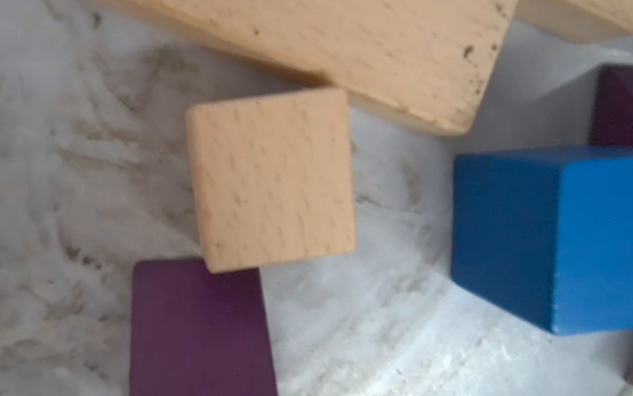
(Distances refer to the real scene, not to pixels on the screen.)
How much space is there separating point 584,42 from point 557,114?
15 mm

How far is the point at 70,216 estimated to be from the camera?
0.293 ft

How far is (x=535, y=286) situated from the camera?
0.096m

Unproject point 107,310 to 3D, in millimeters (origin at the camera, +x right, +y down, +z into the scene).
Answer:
(-46, 23, 94)

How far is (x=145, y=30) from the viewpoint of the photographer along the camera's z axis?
0.089m

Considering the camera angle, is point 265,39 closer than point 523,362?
Yes

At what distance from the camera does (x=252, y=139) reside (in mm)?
82

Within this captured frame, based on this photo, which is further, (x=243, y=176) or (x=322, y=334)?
(x=322, y=334)

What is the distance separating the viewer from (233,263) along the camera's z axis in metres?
0.083

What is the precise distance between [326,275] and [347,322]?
0.46 inches

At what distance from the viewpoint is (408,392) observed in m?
0.120

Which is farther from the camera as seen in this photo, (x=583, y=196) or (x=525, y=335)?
(x=525, y=335)

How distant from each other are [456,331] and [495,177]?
0.126 ft

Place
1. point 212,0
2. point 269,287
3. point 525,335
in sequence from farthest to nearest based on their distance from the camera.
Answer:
point 525,335 > point 269,287 > point 212,0

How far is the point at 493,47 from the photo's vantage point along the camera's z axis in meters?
0.099

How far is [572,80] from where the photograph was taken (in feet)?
0.401

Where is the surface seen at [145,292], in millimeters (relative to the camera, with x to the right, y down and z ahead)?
(-35, 18, 90)

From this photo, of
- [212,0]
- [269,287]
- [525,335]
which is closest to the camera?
[212,0]

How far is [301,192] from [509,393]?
3.13 inches

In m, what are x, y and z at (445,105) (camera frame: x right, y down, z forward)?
(0.023, -0.016, 0.097)

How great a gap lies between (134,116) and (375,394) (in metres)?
0.082

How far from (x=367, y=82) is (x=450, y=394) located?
0.246ft

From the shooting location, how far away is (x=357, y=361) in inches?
4.50
